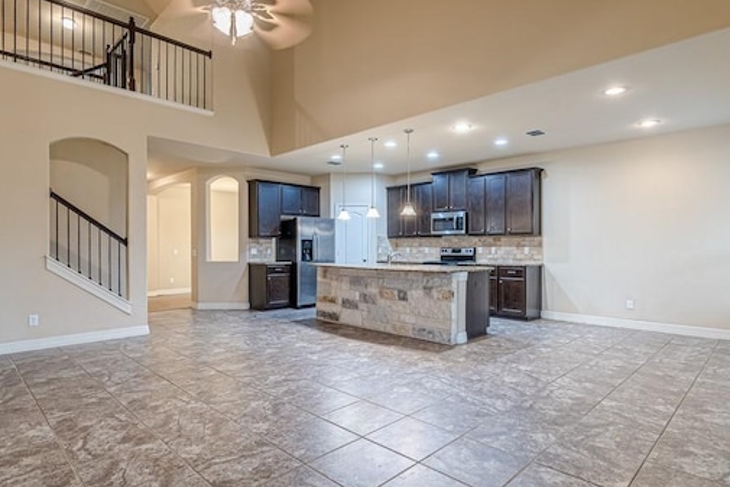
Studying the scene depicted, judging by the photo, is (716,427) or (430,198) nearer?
(716,427)

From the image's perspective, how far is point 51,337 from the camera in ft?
16.3

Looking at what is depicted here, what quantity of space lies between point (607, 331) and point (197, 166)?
7.85 m

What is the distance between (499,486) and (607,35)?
358 centimetres

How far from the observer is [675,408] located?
2986 millimetres

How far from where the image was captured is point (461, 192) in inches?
303

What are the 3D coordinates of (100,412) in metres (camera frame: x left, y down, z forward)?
(1.95, 1.25, 2.99)

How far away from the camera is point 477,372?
385 centimetres

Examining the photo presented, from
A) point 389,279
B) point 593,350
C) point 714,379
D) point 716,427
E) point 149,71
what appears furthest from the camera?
point 149,71

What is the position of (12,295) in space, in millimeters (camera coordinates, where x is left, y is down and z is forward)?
(4077, 605, 4715)

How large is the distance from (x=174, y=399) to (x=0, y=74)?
14.3 feet

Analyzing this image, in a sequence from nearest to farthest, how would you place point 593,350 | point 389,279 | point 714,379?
point 714,379, point 593,350, point 389,279

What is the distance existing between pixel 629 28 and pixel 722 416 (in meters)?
3.08

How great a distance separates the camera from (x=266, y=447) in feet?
8.00

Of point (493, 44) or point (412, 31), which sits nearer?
point (493, 44)

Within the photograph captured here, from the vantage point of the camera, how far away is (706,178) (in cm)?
531

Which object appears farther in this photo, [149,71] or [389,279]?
[149,71]

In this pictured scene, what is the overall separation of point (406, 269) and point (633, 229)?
359 centimetres

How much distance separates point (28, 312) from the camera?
482cm

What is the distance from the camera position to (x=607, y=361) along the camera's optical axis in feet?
13.8

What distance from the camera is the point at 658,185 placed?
571cm

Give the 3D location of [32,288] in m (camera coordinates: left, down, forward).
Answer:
(3.96, 0.54, 4.85)

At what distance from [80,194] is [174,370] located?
3.51 metres
